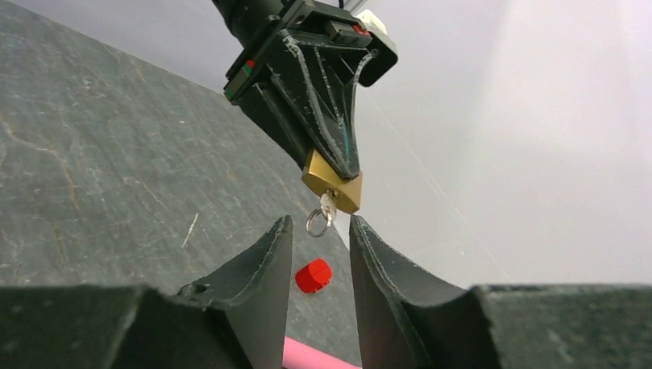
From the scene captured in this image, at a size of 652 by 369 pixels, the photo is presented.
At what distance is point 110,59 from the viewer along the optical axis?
558 millimetres

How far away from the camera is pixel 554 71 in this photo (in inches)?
24.34

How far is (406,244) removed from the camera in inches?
28.24

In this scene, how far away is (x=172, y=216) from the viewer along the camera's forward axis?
44.4 centimetres

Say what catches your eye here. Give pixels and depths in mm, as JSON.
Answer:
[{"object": "padlock", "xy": [332, 182], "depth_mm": 183}, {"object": "small silver key", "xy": [326, 208], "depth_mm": 177}]

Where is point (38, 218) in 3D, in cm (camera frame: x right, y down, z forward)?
(-26.7, 3.2, 31.8)

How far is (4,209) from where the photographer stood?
0.301m

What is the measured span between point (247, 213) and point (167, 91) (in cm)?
27.5

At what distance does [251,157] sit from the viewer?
2.310 ft

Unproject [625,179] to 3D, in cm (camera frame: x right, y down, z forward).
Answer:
(47.9, -0.9, 55.3)

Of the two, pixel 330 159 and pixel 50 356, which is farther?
pixel 330 159

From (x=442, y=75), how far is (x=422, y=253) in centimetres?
36.7

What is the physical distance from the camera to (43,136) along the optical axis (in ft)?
1.234

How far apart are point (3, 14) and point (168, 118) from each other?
231 mm

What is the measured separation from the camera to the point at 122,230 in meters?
0.376

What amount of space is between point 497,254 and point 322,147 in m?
0.560

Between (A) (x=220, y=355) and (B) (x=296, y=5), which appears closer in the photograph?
(A) (x=220, y=355)

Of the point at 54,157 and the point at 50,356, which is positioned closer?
the point at 50,356
